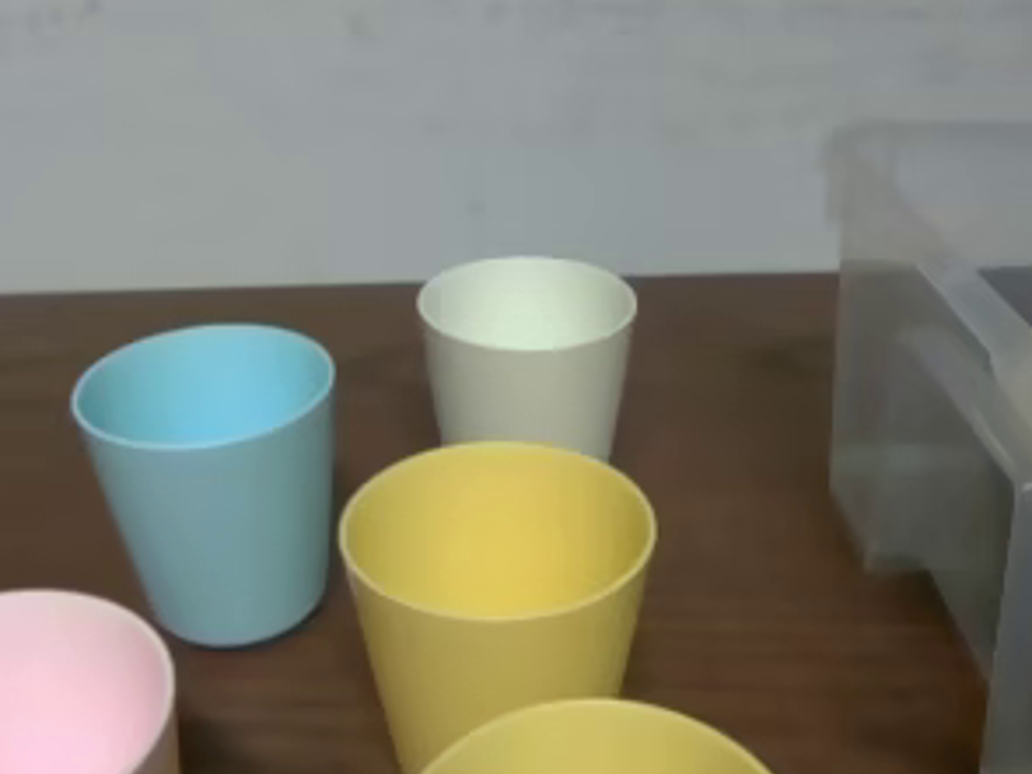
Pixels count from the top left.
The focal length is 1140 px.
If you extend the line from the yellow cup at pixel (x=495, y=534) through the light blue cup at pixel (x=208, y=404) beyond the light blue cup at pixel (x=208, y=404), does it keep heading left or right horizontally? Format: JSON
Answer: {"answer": "left"}
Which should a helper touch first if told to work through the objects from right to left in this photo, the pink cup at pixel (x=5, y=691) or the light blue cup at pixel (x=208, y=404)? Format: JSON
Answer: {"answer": "the light blue cup"}
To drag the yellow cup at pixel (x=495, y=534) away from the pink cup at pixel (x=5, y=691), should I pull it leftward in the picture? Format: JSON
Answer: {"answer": "no"}
